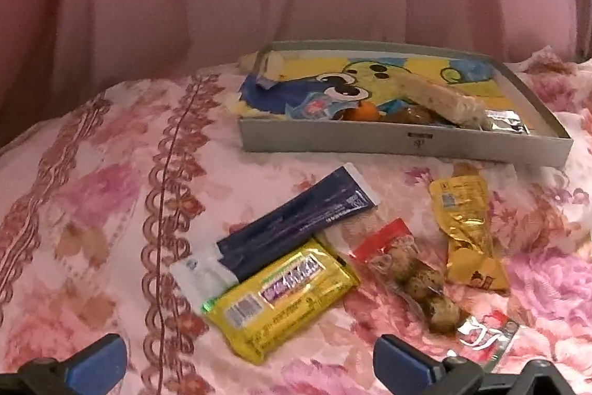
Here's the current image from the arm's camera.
the yellow candy bar located at (x=263, y=311) width (real)	50mm
the yellow candy bar located at (x=263, y=311) depth estimate	260mm
the floral pink bedsheet located at (x=43, y=247) depth value	317mm
